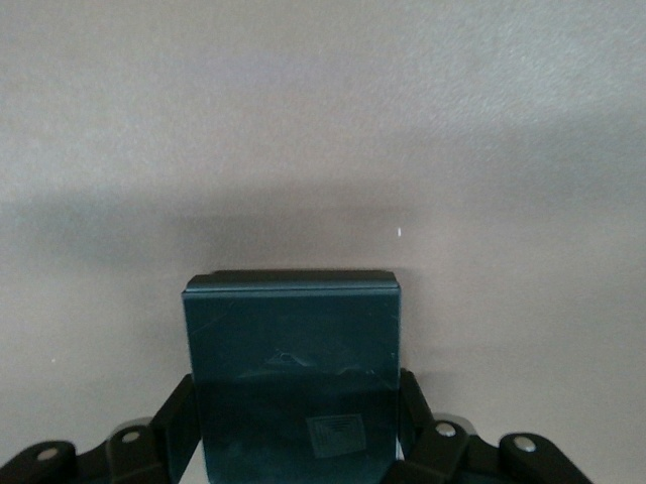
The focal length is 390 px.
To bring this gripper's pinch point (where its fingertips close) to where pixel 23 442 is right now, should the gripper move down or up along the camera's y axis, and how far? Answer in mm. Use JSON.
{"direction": "down", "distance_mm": 23}

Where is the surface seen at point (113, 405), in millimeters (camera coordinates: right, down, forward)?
(-87, 67, 158)

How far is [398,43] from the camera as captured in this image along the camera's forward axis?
126mm

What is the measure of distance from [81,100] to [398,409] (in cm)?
15.3

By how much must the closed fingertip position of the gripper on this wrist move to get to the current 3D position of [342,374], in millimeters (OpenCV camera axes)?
(17, -15, -32)

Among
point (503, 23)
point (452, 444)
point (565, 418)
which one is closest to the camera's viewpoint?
point (452, 444)

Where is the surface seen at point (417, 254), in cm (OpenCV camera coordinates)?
(3.3, 0.4, 14.1)

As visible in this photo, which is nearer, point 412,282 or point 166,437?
point 166,437

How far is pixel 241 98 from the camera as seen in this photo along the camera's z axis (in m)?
0.131

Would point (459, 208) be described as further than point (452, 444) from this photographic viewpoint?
Yes

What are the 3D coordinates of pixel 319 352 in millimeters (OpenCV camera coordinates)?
(-2, 36, 130)

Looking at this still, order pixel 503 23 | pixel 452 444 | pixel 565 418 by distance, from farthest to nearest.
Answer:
1. pixel 565 418
2. pixel 503 23
3. pixel 452 444

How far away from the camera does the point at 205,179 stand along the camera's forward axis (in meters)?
0.137

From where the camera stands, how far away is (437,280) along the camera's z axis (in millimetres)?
143

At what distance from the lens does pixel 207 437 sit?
13.7 centimetres

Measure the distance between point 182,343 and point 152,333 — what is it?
12 millimetres

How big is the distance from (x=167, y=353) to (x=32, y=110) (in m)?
0.099

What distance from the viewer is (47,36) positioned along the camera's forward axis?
0.422ft

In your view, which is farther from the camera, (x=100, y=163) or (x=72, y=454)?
(x=100, y=163)

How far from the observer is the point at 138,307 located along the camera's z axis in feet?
0.488

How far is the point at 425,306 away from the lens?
5.70 inches

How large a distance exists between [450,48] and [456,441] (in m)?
0.118

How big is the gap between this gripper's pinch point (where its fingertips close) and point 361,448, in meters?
0.037

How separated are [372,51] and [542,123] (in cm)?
6.1

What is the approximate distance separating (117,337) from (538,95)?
0.176 metres

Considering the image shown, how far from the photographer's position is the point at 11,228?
14.4 centimetres

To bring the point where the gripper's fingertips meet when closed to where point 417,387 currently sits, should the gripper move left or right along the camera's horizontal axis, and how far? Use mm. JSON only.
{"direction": "right", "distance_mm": 43}
